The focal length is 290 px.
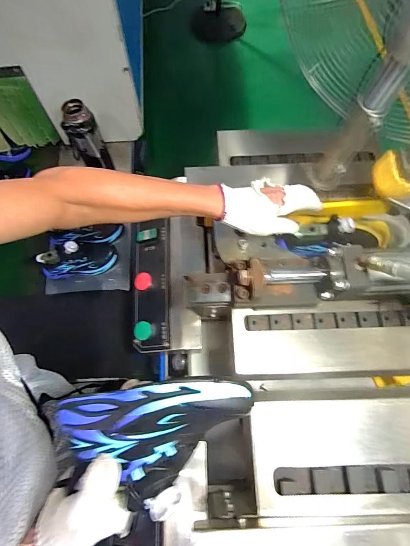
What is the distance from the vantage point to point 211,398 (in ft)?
0.822

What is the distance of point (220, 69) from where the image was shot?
83.49 inches

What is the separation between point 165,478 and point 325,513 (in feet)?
0.660

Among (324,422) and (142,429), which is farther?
(324,422)

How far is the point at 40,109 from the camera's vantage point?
34.07 inches

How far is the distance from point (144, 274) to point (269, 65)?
2019 millimetres

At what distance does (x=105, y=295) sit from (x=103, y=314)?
55mm

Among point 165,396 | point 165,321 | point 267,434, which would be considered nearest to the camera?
point 165,396

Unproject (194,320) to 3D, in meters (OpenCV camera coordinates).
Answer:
(-0.023, 0.101, 0.615)

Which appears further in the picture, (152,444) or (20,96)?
(20,96)

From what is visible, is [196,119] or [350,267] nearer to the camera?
[350,267]

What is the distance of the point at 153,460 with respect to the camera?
257mm

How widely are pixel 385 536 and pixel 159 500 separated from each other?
0.809 feet

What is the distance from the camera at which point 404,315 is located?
539 millimetres

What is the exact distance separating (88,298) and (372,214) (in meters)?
0.730

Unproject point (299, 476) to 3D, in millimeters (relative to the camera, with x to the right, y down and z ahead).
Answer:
(115, 250, 353)

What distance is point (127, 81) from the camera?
803mm

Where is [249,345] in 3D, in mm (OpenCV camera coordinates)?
(77, 129, 513)

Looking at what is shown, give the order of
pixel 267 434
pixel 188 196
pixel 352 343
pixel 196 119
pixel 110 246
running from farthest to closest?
pixel 196 119 > pixel 110 246 > pixel 352 343 > pixel 188 196 > pixel 267 434

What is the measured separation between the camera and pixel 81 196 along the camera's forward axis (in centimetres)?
37.9

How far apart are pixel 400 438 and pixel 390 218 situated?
448 mm

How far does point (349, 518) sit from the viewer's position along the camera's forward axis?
12.61 inches

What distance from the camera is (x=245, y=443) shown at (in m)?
0.650
